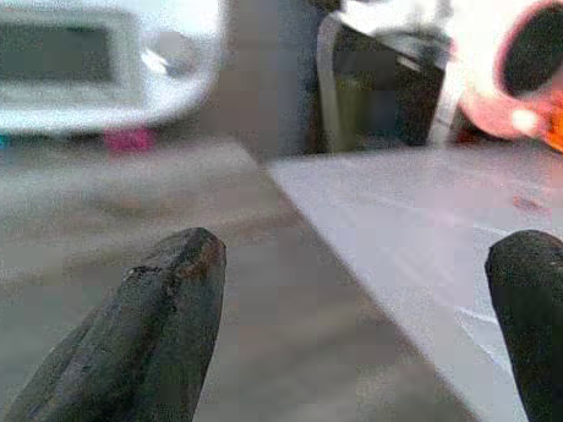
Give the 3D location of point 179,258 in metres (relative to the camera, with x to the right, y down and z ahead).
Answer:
(-0.017, 0.008, 0.084)

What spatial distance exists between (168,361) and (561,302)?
0.192 feet

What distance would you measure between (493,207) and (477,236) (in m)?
0.057

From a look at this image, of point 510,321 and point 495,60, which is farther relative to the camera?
point 495,60

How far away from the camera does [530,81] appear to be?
1.449 feet

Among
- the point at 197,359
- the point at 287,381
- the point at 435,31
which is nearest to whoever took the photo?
the point at 197,359

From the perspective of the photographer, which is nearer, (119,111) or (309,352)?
(309,352)

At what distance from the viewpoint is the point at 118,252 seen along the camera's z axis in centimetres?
27.2

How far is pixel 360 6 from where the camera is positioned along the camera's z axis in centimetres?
52.0

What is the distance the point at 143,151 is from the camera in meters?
0.397

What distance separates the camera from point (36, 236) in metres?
0.280

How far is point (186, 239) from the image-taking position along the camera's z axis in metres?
0.094

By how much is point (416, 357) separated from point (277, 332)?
6.4 centimetres

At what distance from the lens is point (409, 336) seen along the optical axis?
0.755 feet

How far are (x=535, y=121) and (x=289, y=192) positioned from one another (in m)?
0.278

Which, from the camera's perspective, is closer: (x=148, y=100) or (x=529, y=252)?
(x=529, y=252)

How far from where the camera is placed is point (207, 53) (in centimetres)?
43.2

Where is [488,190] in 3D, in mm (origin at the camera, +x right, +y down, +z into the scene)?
(172, -18, 399)

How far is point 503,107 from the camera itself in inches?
17.81

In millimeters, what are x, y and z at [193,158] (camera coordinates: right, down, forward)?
(-69, -42, 393)

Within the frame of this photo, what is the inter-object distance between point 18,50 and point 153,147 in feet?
0.401

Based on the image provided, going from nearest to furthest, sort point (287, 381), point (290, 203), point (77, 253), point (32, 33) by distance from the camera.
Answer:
point (287, 381)
point (77, 253)
point (290, 203)
point (32, 33)

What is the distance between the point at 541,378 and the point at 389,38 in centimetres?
54.0
